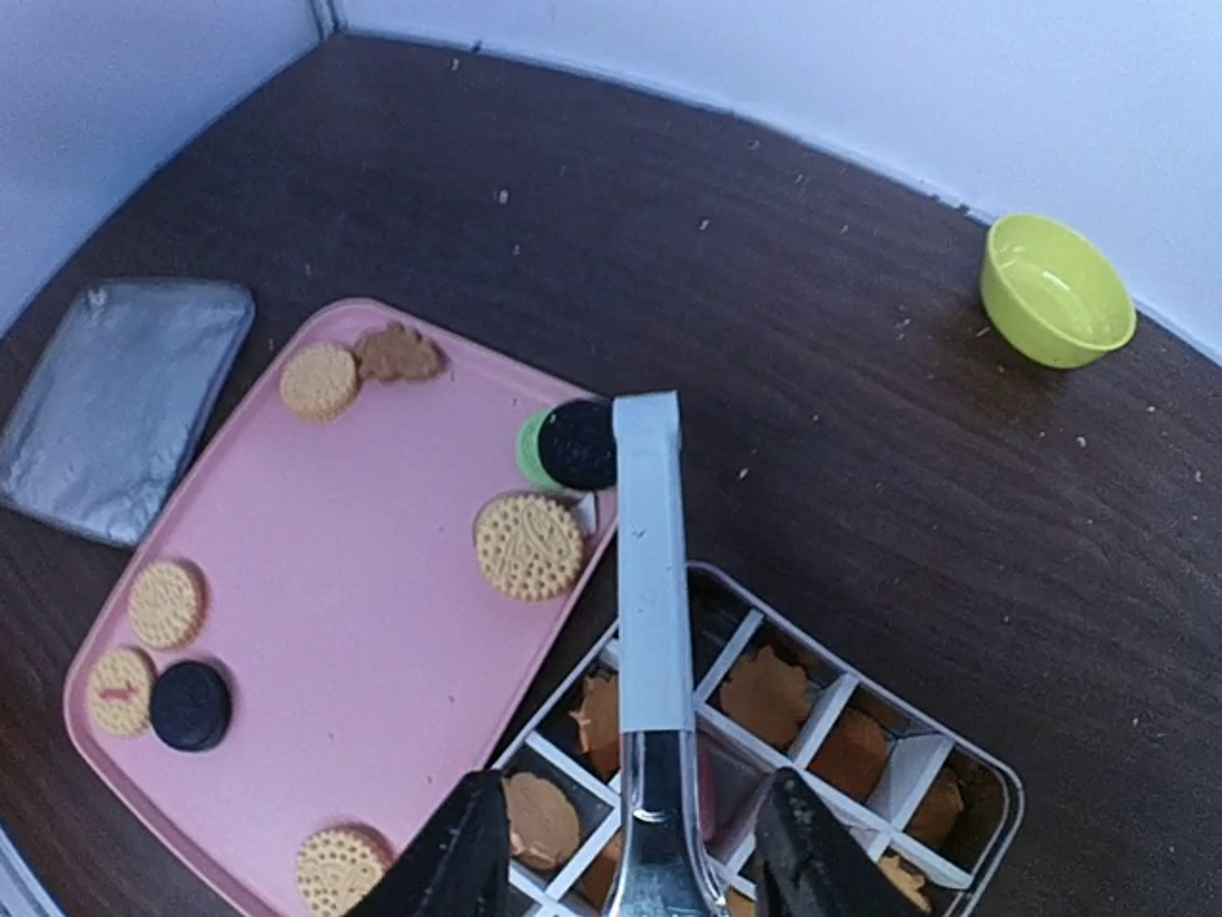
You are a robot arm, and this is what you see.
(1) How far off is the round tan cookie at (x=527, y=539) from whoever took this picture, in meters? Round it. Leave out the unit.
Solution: 0.28
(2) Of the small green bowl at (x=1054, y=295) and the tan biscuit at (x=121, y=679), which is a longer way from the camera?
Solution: small green bowl
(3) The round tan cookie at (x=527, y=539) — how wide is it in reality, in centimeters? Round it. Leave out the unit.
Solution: 5
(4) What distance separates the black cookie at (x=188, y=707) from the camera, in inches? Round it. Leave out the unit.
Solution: 10
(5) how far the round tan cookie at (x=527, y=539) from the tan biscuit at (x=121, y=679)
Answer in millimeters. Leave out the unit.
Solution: 235
